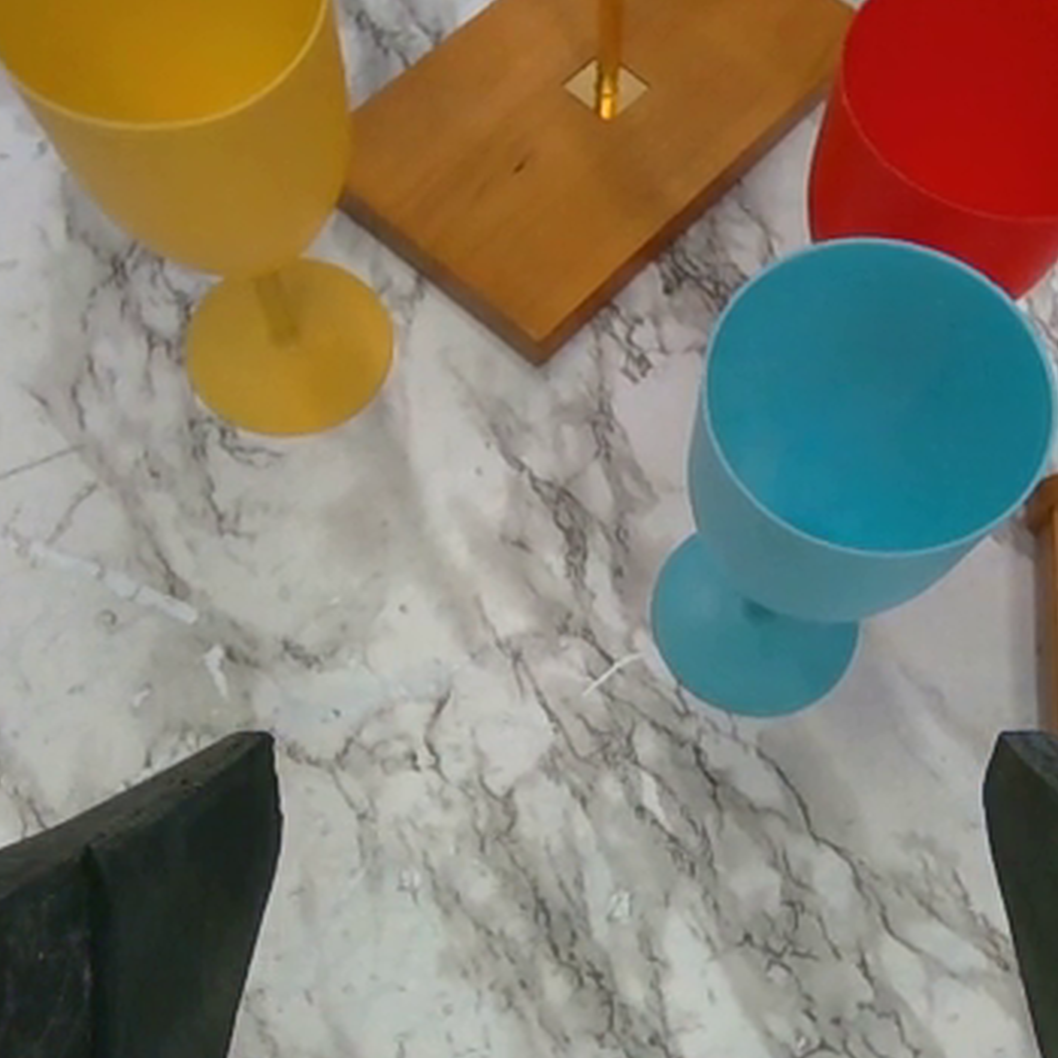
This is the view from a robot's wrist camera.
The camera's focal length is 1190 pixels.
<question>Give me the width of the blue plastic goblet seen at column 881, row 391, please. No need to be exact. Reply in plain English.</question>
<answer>The span of the blue plastic goblet seen at column 881, row 391 from edge to edge is 3 in.</answer>
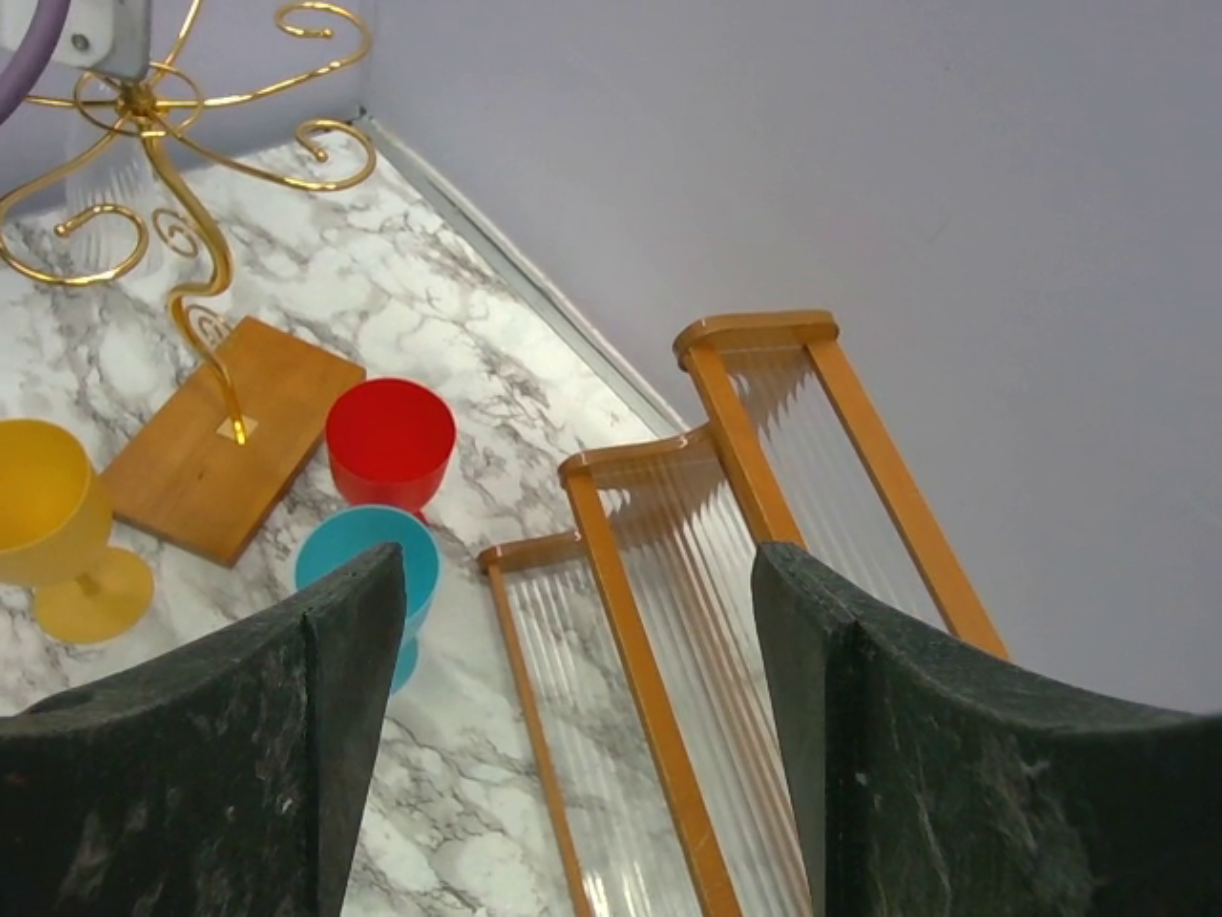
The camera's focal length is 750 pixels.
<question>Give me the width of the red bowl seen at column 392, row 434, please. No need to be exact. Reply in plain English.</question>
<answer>The span of the red bowl seen at column 392, row 434 from edge to edge is 3 in.</answer>
